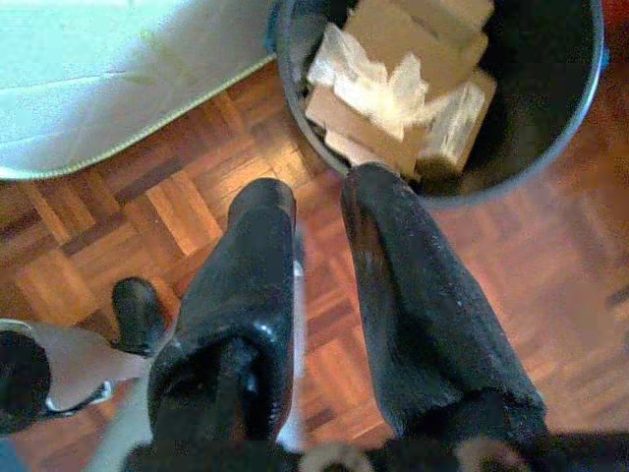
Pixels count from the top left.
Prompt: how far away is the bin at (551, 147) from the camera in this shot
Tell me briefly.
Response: Seen from the camera, the bin at (551, 147) lies at a depth of 36.1cm.

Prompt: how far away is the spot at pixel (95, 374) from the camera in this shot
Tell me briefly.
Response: Seen from the camera, the spot at pixel (95, 374) lies at a depth of 43.1cm.

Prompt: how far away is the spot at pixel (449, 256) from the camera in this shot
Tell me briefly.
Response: Seen from the camera, the spot at pixel (449, 256) lies at a depth of 6.5cm.

